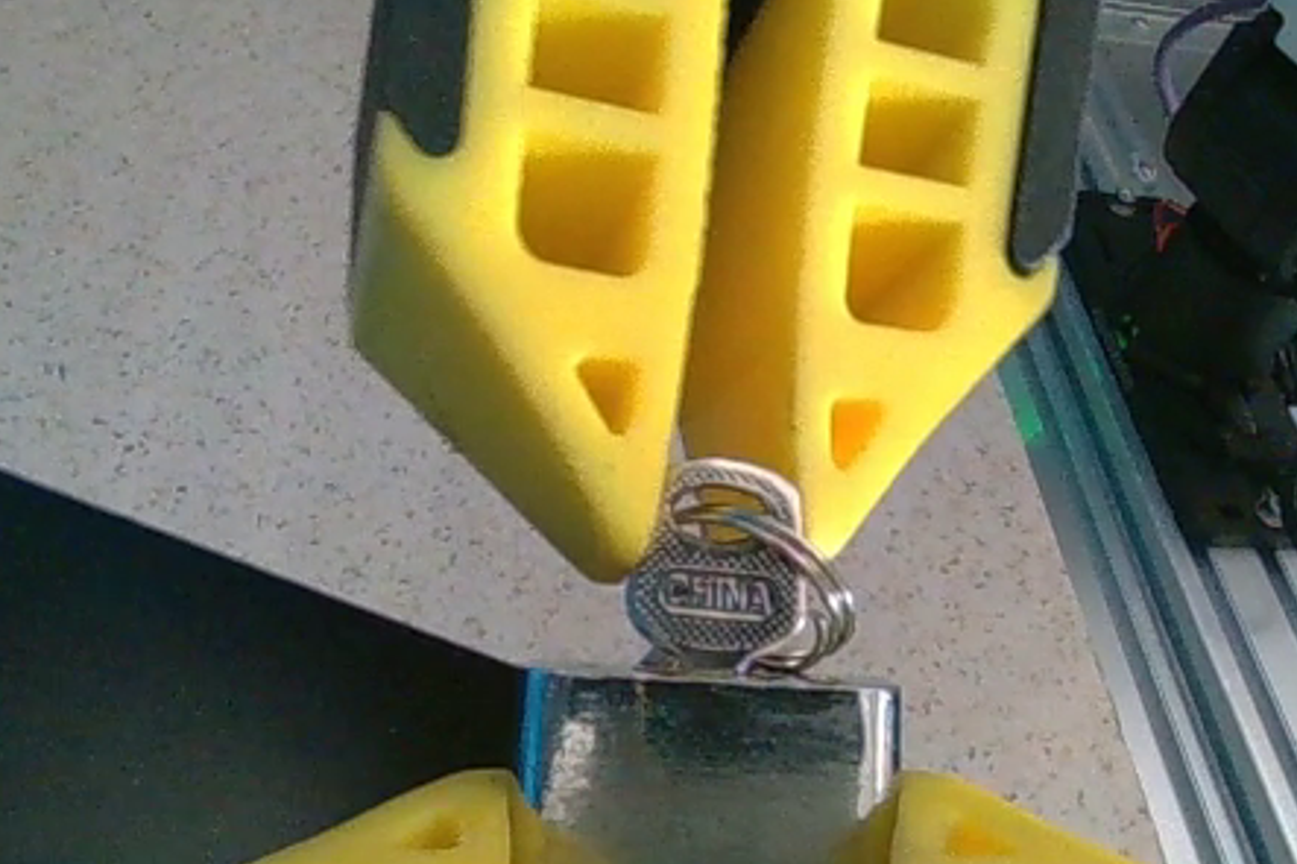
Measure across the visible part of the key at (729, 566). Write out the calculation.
Real span ≈ 1.2 cm
Edges: (636, 566), (794, 566)
Span in pixels = 794 - 636 = 158 px
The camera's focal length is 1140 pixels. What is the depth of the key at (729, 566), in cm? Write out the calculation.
Distance = focal length * real span / span in pixels = 1140 * 1.2 / 158 = 8.7 cm
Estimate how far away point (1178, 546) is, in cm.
43.2
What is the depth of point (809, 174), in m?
0.095
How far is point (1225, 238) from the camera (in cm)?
43.3
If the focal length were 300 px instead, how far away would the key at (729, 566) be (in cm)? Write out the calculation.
Distance = focal length * real span / span in pixels = 300 * 1.2 / 158 = 2.3 cm
